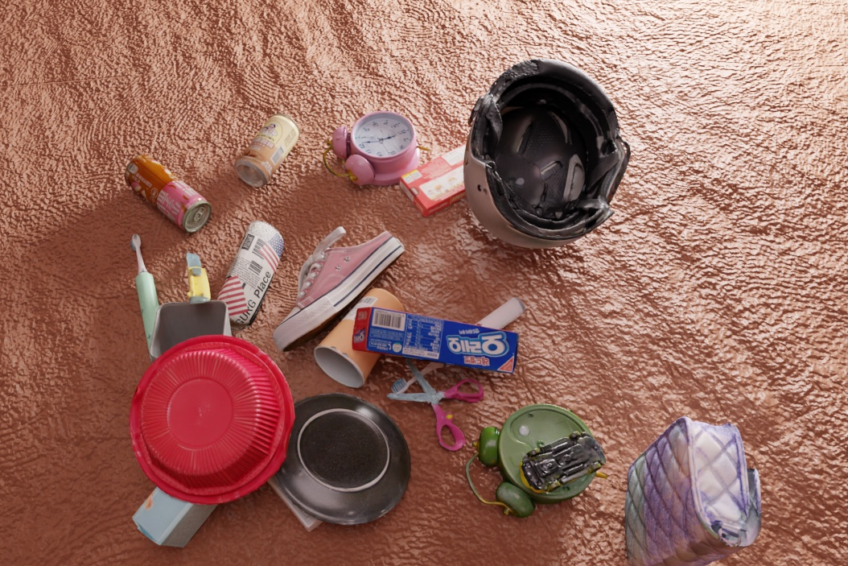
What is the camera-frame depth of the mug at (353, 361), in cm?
98.4
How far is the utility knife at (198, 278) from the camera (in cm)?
100.9
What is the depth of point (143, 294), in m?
1.046
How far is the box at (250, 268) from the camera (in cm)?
103.8
